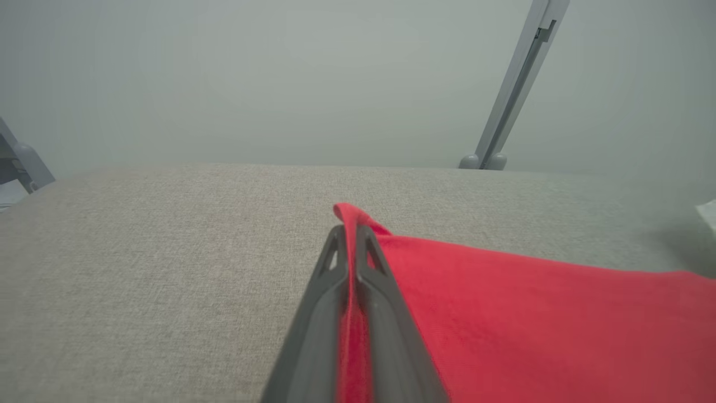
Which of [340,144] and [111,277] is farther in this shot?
[340,144]

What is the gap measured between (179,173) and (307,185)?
0.448 ft

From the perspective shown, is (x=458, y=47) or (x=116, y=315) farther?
(x=458, y=47)

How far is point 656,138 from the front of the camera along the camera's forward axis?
62.2cm

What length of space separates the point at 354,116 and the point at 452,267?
16.41 inches

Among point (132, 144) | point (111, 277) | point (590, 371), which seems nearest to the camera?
point (590, 371)

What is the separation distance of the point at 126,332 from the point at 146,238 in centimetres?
7.6

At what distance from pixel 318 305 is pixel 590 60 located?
2.328ft

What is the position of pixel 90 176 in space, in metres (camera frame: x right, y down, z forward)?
(-0.271, -0.039, 0.264)

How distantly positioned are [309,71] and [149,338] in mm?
461

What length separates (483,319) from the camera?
16.5cm

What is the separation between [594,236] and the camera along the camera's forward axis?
0.750 feet

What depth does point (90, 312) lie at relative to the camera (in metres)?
0.152

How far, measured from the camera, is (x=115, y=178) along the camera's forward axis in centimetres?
26.3

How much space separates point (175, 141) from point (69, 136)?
20.7 cm

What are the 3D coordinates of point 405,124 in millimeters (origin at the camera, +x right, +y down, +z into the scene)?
(95, -183, 553)

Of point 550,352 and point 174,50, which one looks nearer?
point 550,352

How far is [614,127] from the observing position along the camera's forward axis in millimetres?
598

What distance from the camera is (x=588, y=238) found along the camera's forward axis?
22.6 centimetres

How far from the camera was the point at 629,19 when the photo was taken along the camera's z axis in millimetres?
460

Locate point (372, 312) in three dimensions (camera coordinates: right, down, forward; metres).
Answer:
(0.004, 0.026, 0.072)

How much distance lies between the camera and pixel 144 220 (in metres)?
0.214

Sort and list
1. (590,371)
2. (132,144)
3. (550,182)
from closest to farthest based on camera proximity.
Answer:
(590,371)
(550,182)
(132,144)
